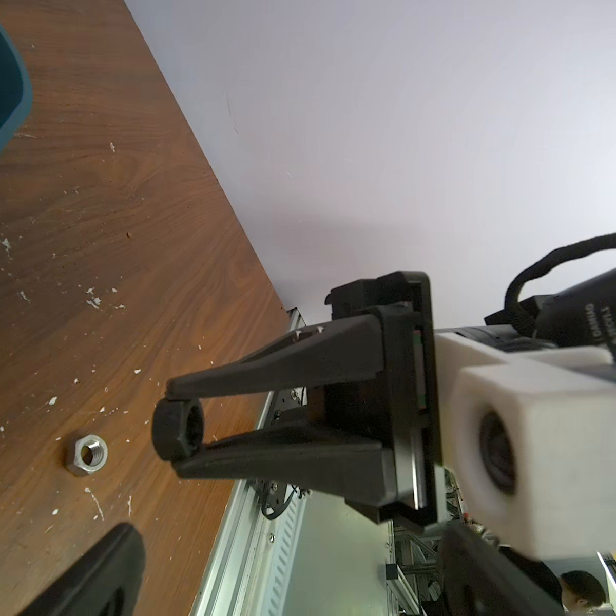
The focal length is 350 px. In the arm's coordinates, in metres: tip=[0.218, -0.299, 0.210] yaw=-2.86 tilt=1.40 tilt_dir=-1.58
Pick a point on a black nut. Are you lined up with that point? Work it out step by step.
Black nut: at (179, 420)
Where the gripper would land, going straight down: (288, 531)
Offset right in the image ≈ -0.017 m
Offset up in the image ≈ 0.034 m
Image right, in the arm's axes = (cos(yaw), sin(yaw)) = (cos(-2.86), sin(-2.86)) = (-0.961, -0.278)
Image up, in the arm's axes = (-sin(yaw), cos(yaw)) = (0.278, -0.961)
Move = offset right · image right + offset up · image up = -0.017 · (-0.961, -0.278) + 0.034 · (0.278, -0.961) = (0.026, -0.028) m
New position = tip + move = (0.218, -0.299) + (0.026, -0.028) = (0.244, -0.327) m
Length of the move = √(0.026² + (-0.028)²) = 0.038 m
Lined up (within 0.02 m)? 0.038 ≥ 0.02, so no
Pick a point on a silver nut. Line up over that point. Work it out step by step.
Silver nut: at (87, 456)
Where the gripper would land, going straight down: (288, 531)
Offset right in the image ≈ 0.037 m (measured in the arm's xy plane; from this camera angle, the point appears left of the landing spot)
Offset up in the image ≈ 0.084 m
Image right, in the arm's axes = (cos(yaw), sin(yaw)) = (cos(-2.86), sin(-2.86)) = (-0.961, -0.278)
Image up, in the arm's axes = (-sin(yaw), cos(yaw)) = (0.278, -0.961)
Move = offset right · image right + offset up · image up = 0.037 · (-0.961, -0.278) + 0.084 · (0.278, -0.961) = (-0.012, -0.091) m
New position = tip + move = (0.218, -0.299) + (-0.012, -0.091) = (0.206, -0.390) m
Length of the move = √((-0.012)² + (-0.091)²) = 0.092 m
Lined up to begin with (within 0.02 m)? 0.092 ≥ 0.02, so no
